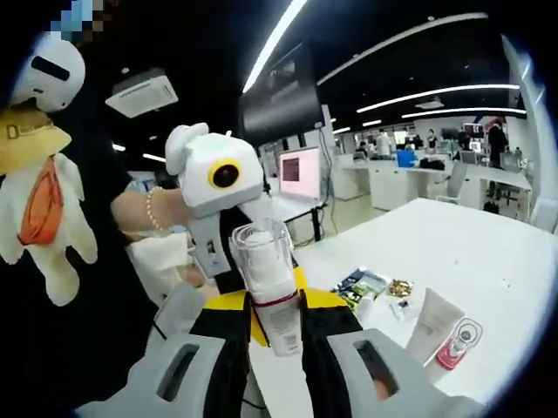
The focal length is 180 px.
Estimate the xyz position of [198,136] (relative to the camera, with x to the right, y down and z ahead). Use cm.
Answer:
(-7.2, -6.9, 15.1)

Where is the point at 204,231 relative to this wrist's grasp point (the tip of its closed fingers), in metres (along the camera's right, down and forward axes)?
(-0.079, -0.035, 0.038)

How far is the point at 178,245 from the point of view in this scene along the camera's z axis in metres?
0.763

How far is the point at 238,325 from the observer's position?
7.3 centimetres

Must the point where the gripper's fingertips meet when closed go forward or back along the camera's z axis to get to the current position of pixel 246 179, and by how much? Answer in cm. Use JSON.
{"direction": "forward", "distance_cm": 3.3}

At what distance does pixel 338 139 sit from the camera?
4.976m

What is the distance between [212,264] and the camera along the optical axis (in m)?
0.148

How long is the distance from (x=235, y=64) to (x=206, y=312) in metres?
2.954

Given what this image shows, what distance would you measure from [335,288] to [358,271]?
9.7 centimetres

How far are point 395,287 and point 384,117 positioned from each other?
19.608 feet

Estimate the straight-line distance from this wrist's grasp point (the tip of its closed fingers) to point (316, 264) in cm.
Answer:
48.4

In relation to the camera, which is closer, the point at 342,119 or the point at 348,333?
the point at 348,333

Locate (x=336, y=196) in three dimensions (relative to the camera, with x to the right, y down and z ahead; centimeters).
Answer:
(127.6, -29.0, 372.6)

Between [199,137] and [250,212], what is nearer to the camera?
[199,137]

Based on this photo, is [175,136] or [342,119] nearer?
[175,136]

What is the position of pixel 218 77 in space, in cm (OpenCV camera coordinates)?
(-89.9, -208.1, 223.3)

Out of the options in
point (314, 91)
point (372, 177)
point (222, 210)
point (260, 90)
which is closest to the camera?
point (222, 210)

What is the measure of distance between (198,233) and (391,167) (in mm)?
2998

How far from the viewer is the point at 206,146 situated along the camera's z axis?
0.457 feet

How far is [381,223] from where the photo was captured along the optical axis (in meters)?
0.754

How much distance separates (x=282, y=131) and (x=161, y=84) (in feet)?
7.195

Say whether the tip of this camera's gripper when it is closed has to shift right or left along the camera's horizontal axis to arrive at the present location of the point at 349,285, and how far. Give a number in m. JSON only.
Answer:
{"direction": "right", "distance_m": 0.183}

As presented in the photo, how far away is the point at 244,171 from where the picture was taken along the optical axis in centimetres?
15.5

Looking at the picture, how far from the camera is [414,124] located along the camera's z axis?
3.892 meters

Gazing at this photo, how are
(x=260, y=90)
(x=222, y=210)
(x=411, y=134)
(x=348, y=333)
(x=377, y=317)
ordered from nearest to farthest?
(x=348, y=333), (x=222, y=210), (x=377, y=317), (x=260, y=90), (x=411, y=134)

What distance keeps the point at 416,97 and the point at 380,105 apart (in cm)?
117.8

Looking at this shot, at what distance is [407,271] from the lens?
16.06 inches
